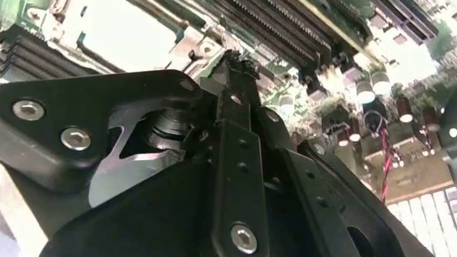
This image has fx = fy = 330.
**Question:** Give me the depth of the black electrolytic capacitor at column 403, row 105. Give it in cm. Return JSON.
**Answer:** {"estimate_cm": 17.0}

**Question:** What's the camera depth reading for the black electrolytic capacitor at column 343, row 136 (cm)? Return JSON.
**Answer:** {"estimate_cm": 19.0}

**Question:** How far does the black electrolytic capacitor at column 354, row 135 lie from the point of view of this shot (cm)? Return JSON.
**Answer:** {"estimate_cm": 18.4}

